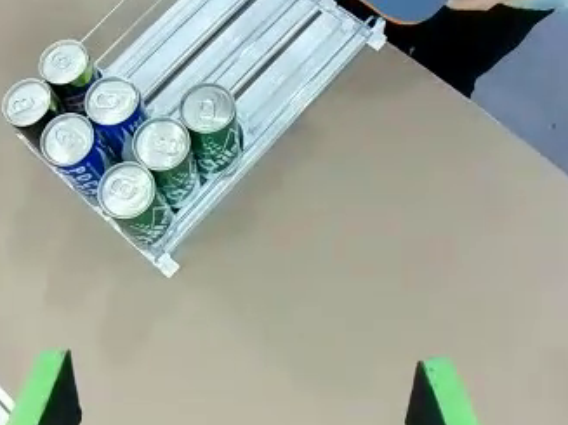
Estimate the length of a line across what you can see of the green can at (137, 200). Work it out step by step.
True size ~ 4.9 cm
Edges: (116, 221), (156, 182)
Size in the image = sqrt((156 - 116)**2 + (221 - 182)**2) = 56 px
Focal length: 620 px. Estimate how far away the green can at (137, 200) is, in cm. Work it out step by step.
Depth = focal length * true size / size in the image = 620 * 4.9 / 56 = 54.2 cm
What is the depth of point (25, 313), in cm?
65.6
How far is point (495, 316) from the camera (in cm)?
61.8
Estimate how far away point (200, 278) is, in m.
0.654
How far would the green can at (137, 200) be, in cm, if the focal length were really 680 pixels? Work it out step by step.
Depth = focal length * true size / size in the image = 680 * 4.9 / 56 = 59.5 cm
